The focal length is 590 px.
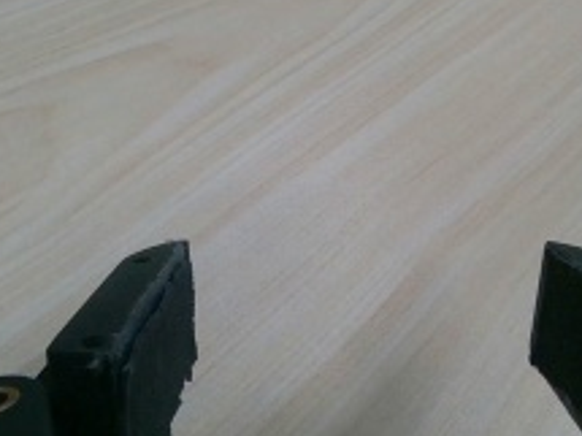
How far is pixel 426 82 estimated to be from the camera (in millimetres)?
213

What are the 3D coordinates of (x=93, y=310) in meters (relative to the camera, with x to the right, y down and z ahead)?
(-0.026, 0.012, 0.078)

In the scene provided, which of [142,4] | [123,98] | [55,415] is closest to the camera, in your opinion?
[55,415]

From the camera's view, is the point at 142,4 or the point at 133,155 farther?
the point at 142,4

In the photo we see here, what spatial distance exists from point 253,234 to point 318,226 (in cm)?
1.9

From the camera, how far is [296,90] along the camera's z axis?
7.82 inches

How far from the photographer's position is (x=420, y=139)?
0.195 meters

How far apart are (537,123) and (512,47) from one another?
0.140ft

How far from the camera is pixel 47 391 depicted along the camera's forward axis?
68 millimetres

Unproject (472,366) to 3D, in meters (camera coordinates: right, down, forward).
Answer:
(0.047, 0.038, 0.147)

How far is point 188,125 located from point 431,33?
109 millimetres

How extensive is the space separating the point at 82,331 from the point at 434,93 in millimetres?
168

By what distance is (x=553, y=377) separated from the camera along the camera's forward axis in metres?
0.093

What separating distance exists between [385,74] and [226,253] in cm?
9.6

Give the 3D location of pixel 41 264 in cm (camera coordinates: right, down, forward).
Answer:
(-6.1, 1.1, 14.7)

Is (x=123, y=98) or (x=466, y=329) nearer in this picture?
(x=466, y=329)

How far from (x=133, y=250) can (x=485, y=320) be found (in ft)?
0.313

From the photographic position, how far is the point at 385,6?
236 mm

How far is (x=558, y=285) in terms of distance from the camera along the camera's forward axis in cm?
9.2

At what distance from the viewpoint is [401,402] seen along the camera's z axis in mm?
139

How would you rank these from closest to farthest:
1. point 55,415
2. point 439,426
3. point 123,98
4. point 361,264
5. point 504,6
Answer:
point 55,415
point 439,426
point 361,264
point 123,98
point 504,6

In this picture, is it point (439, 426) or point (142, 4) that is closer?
point (439, 426)

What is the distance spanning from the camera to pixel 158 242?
156 mm
